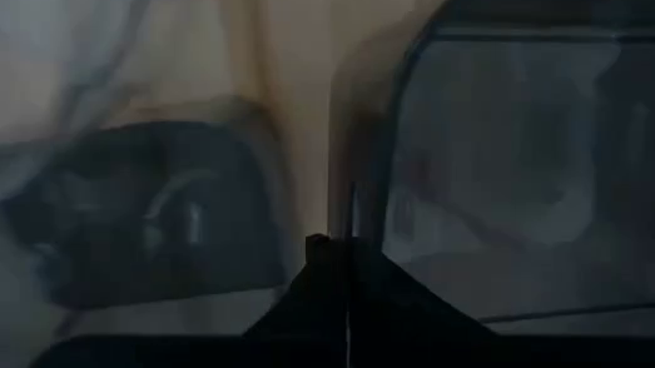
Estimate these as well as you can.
State how much farther from the camera the spot at column 88, row 317 is than the spot at column 138, row 130. Reply in plain English. Answer: Subtracting the depth of the spot at column 138, row 130 from that of the spot at column 88, row 317 gives 3.6 centimetres.
Which is the closer of the two, the spot at column 244, row 238 or the spot at column 212, row 25? Reply in plain English. Answer: Comparing the spot at column 244, row 238 and the spot at column 212, row 25, the smaller distance from the camera belongs to the spot at column 212, row 25.
Tell me the distance from the viewpoint to the spot at column 554, row 327. Reply in plain English. Answer: The distance between the lens and the spot at column 554, row 327 is 21.8 centimetres.
Compute the depth of the spot at column 213, row 244 in camera coordinates. Reply in plain English. Answer: The z-distance from the camera to the spot at column 213, row 244 is 24.1 centimetres.
